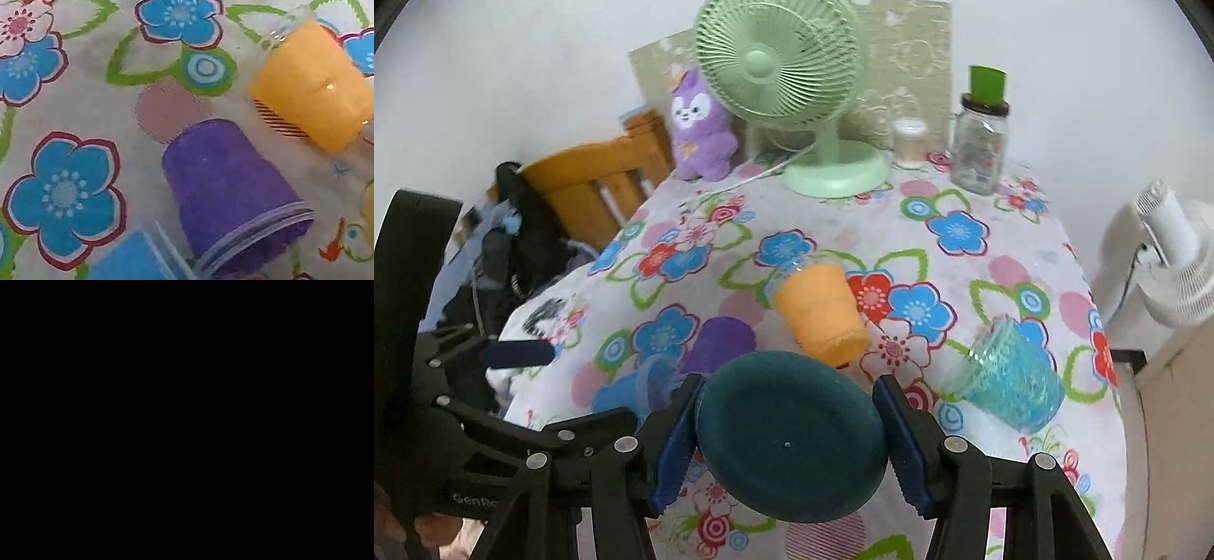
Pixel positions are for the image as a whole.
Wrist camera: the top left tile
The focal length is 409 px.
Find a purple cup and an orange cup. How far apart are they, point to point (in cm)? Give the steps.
Purple cup: pixel (230, 196), depth ~ 19.4 cm
Orange cup: pixel (316, 93), depth ~ 23.0 cm
Gap across the image ~ 8.2 cm
Depth gap = 23.0 - 19.4 = 3.6 cm
Straight-line distance = sqrt(gap across the image**2 + depth gap**2) = sqrt(8.2**2 + 3.6**2) = 9.0 cm
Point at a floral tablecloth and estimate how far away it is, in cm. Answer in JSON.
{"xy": [77, 40], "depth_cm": 31.8}
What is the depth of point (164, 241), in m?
0.174
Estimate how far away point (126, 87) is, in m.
0.298
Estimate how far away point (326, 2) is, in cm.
33.2
